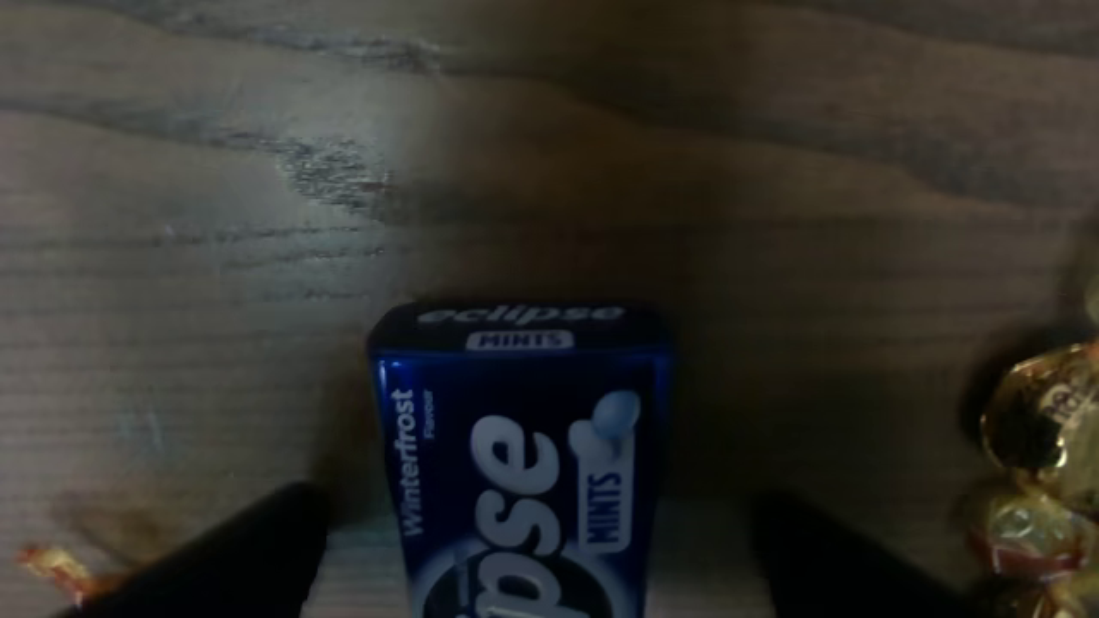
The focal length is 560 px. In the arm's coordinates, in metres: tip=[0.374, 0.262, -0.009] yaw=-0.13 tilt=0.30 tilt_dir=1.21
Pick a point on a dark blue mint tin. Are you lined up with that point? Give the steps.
Dark blue mint tin: pixel (521, 385)
Spot straight below the gripper: (552, 481)
Offset right in the picture ≈ -0.003 m
Offset up in the picture ≈ 0.026 m
Picture right, in the arm's axes = (cos(yaw), sin(yaw)) = (cos(-0.13), sin(-0.13)) = (0.992, -0.130)
Picture up, in the arm's axes = (-sin(yaw), cos(yaw)) = (0.130, 0.992)
Move = offset right · picture right + offset up · picture up = -0.003 · (0.992, -0.130) + 0.026 · (0.130, 0.992) = (0.000, 0.026) m
Target = tip + move = (0.374, 0.262) + (0.000, 0.026) = (0.374, 0.288) m
Length of the move = √(0.000² + 0.026²) = 0.026 m
Lined up (within 0.02 m)? 0.026 ≥ 0.02, so no
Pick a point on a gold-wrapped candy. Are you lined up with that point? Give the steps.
Gold-wrapped candy: pixel (1039, 421)
Spot straight below the gripper: (552, 481)
Offset right in the picture ≈ 0.079 m
Offset up in the picture ≈ 0.012 m
Picture right, in the arm's axes = (cos(yaw), sin(yaw)) = (cos(-0.13), sin(-0.13)) = (0.992, -0.130)
Picture up, in the arm's axes = (-sin(yaw), cos(yaw)) = (0.130, 0.992)
Move = offset right · picture right + offset up · picture up = 0.079 · (0.992, -0.130) + 0.012 · (0.130, 0.992) = (0.080, 0.002) m
Target = tip + move = (0.374, 0.262) + (0.080, 0.002) = (0.454, 0.264) m
Length of the move = √(0.080² + 0.002²) = 0.080 m
Lined up (within 0.02 m)? 0.080 ≥ 0.02, so no
